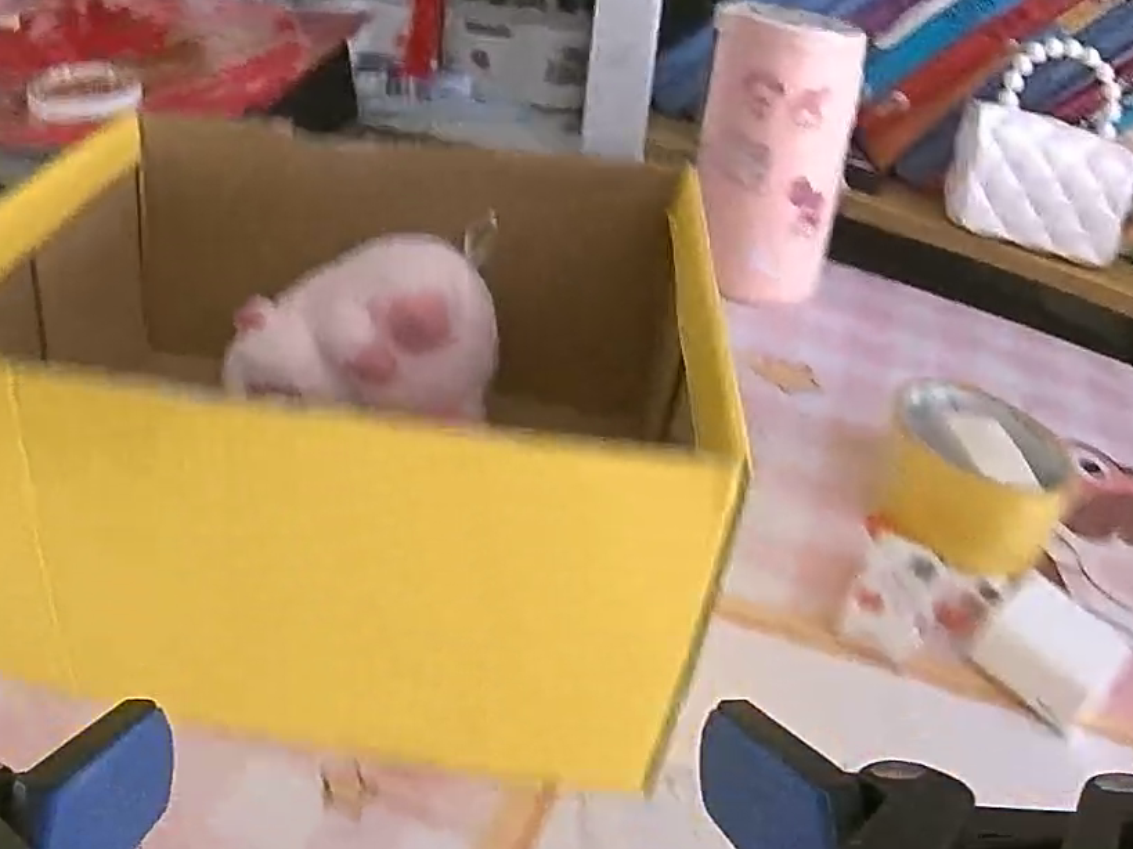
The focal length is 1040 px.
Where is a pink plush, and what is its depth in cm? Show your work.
Pixel: (371, 347)
Edges: (245, 305), (497, 336)
Size in the image = √((497 − 245)² + (336 − 305)²) = 254 px
Physical size ≈ 10.1 cm
Distance = focal length × physical size / size in the image = 1040 × 10.1 / 254 = 41.4 cm
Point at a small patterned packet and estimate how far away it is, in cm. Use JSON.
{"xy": [897, 596], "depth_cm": 34.6}
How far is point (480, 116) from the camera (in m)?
0.817
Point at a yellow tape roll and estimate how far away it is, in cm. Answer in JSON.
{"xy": [966, 472], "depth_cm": 36.9}
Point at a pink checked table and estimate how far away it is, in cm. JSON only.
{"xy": [329, 838], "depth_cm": 27.2}
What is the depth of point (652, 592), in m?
0.242
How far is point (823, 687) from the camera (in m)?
0.328
